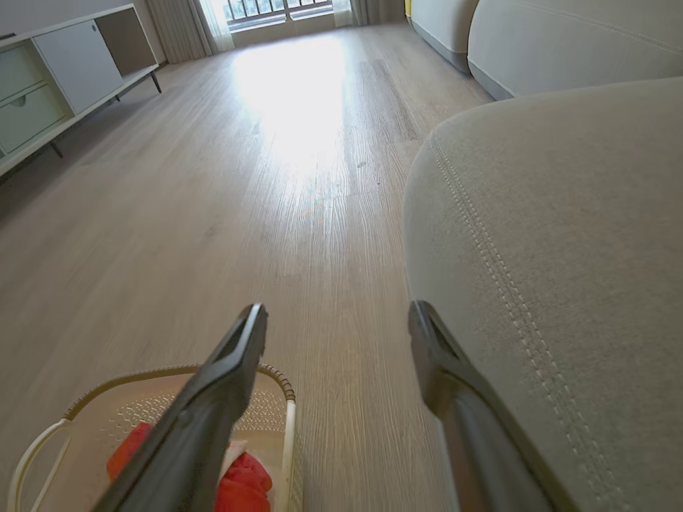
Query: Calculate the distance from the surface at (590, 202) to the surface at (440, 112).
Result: 45.7 in
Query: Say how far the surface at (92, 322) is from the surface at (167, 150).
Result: 36.5 in
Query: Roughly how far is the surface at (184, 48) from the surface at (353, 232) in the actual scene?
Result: 119.8 in
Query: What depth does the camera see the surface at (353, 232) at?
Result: 32.8 in
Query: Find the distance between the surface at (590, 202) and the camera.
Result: 9.3 in
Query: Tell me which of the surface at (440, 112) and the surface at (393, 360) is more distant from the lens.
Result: The surface at (440, 112)
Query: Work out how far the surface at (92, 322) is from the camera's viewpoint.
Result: 29.5 in
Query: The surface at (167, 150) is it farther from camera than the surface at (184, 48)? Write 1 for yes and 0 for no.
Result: 0
